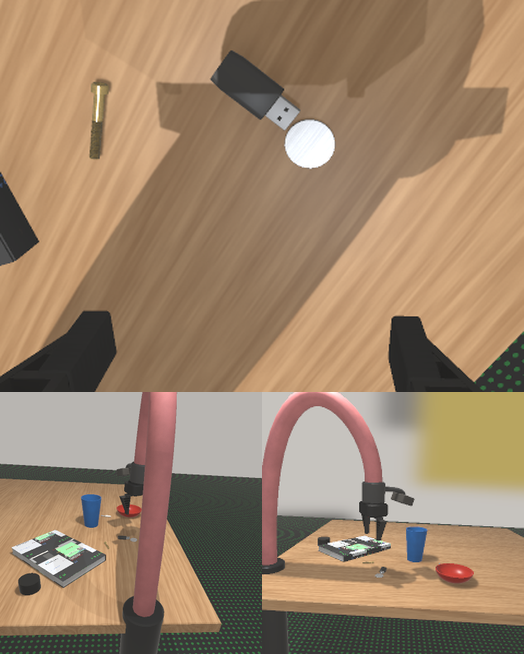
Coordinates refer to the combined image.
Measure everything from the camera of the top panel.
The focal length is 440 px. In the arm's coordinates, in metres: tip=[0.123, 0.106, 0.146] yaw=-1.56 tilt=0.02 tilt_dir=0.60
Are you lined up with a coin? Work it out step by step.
Coin: at (310, 142)
Spot straight below the gripper: (283, 178)
Offset right in the picture ≈ 0.013 m
Offset up in the picture ≈ 0.020 m
Picture right, in the arm's axes = (cos(yaw), sin(yaw)) = (cos(-1.56), sin(-1.56)) = (0.011, -1.000)
Picture up, in the arm's axes = (-sin(yaw), cos(yaw)) = (1.000, 0.011)
Move = offset right × picture right + offset up × picture up = 0.013 × (0.011, -1.000) + 0.020 × (1.000, 0.011) = (0.020, -0.013) m
Goal = tip + move = (0.123, 0.106) + (0.020, -0.013) = (0.143, 0.093) m
Length of the move = √(0.020² + (-0.013)²) = 0.024 m
Lined up (within 0.02 m)? 0.024 ≥ 0.02, so no
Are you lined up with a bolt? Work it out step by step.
Bolt: at (97, 117)
Spot straight below the gripper: (283, 178)
Offset right in the picture ≈ -0.089 m
Offset up in the picture ≈ 0.032 m
Picture right, in the arm's axes = (cos(yaw), sin(yaw)) = (cos(-1.56), sin(-1.56)) = (0.011, -1.000)
Picture up, in the arm's axes = (-sin(yaw), cos(yaw)) = (1.000, 0.011)
Move = offset right × picture right + offset up × picture up = -0.089 × (0.011, -1.000) + 0.032 × (1.000, 0.011) = (0.031, 0.089) m
Goal = tip + move = (0.123, 0.106) + (0.031, 0.089) = (0.154, 0.195) m
Length of the move = √(0.031² + 0.089²) = 0.094 m
Lined up (within 0.02 m)? 0.094 ≥ 0.02, so no
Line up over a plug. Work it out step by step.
Plug: at (254, 89)
Spot straight below the gripper: (283, 178)
Offset right in the picture ≈ -0.013 m
Offset up in the picture ≈ 0.046 m
Picture right, in the arm's axes = (cos(yaw), sin(yaw)) = (cos(-1.56), sin(-1.56)) = (0.011, -1.000)
Picture up, in the arm's axes = (-sin(yaw), cos(yaw)) = (1.000, 0.011)
Move = offset right × picture right + offset up × picture up = -0.013 × (0.011, -1.000) + 0.046 × (1.000, 0.011) = (0.046, 0.014) m
Goal = tip + move = (0.123, 0.106) + (0.046, 0.014) = (0.169, 0.120) m
Length of the move = √(0.046² + 0.014²) = 0.048 m
Lined up before moving (within 0.02 m)? 0.048 ≥ 0.02, so no
